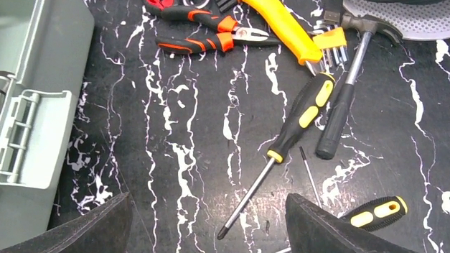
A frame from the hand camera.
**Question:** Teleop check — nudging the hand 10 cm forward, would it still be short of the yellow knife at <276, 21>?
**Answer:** Yes

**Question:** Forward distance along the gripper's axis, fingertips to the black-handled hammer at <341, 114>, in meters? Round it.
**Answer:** 0.16

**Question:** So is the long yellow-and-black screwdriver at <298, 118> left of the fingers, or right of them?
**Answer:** right

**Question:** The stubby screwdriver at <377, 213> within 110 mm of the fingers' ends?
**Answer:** No

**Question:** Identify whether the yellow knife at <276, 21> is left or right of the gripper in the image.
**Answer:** right

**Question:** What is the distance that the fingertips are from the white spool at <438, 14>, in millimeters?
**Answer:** 348

